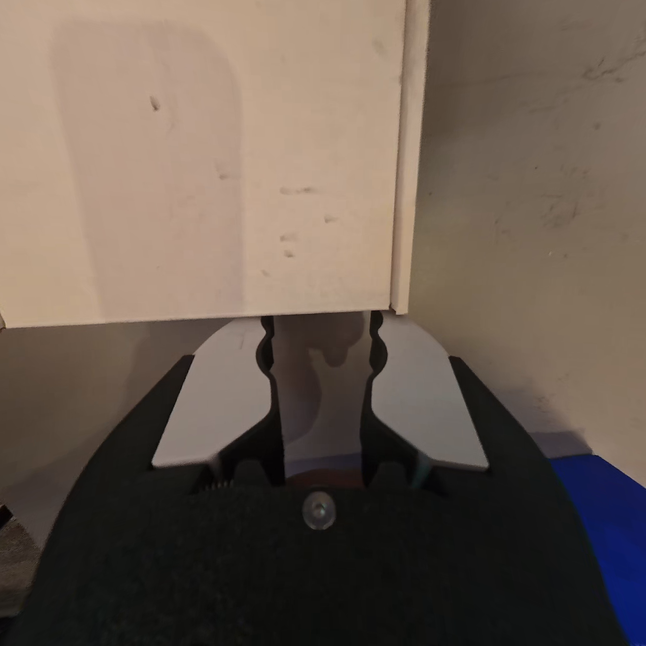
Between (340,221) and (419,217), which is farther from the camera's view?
(419,217)

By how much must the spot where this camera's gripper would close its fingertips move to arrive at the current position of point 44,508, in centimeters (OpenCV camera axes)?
(-21.3, 15.3, 6.5)

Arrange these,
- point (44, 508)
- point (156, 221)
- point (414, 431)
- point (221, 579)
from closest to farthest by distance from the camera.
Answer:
point (221, 579) → point (414, 431) → point (156, 221) → point (44, 508)

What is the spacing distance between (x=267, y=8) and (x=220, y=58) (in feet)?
0.06

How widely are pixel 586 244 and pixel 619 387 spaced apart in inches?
4.64

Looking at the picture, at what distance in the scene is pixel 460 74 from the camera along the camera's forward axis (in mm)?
125

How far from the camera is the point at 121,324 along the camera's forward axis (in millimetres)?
159

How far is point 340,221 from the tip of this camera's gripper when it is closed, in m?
0.06

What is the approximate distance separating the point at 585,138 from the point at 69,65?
21.4cm

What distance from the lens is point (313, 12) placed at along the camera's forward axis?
75 mm

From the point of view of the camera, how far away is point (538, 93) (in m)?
0.13

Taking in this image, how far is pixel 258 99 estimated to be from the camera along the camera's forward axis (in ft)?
0.27

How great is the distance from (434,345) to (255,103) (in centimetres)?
9.6

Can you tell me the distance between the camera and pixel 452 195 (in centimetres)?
14.4

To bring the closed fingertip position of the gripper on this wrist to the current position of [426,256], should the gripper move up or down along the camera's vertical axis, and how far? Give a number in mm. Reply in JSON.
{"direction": "up", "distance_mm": 28}

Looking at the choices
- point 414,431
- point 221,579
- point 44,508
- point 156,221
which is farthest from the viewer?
point 44,508

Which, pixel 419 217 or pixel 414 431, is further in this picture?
pixel 419 217

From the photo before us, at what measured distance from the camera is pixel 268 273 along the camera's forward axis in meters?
0.10

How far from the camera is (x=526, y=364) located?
0.18 m

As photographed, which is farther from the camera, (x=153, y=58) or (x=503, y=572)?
(x=153, y=58)

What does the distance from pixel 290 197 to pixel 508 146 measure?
0.403 ft

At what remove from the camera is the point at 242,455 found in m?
0.07

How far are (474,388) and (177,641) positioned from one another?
8.0cm

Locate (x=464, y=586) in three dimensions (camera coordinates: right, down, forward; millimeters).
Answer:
(21, 40, 41)

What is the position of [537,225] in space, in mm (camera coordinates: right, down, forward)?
(120, -55, 151)

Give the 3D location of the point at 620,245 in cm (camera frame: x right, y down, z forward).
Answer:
(17.3, -4.5, 15.8)

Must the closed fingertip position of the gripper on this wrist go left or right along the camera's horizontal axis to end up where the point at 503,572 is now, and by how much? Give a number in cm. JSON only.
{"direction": "right", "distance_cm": 2.9}
